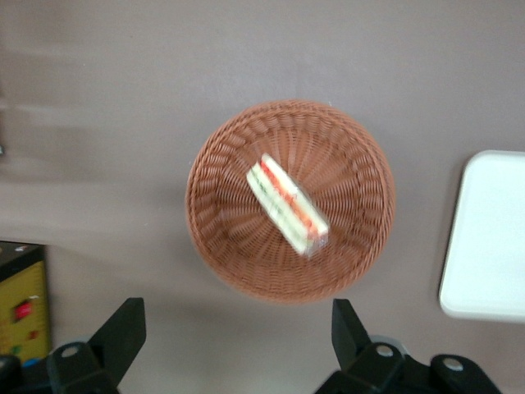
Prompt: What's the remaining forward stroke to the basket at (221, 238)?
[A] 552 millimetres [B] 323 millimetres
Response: B

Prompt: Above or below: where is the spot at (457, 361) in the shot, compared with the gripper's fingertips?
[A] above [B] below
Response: B

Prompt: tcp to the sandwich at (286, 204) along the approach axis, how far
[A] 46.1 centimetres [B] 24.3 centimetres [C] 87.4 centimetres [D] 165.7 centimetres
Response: B

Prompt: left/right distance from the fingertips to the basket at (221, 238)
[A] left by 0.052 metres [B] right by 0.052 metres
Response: A

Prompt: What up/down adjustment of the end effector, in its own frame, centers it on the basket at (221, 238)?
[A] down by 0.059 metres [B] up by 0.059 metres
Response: A

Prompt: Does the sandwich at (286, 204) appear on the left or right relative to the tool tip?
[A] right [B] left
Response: A

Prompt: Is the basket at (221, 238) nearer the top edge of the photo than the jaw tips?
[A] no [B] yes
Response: B

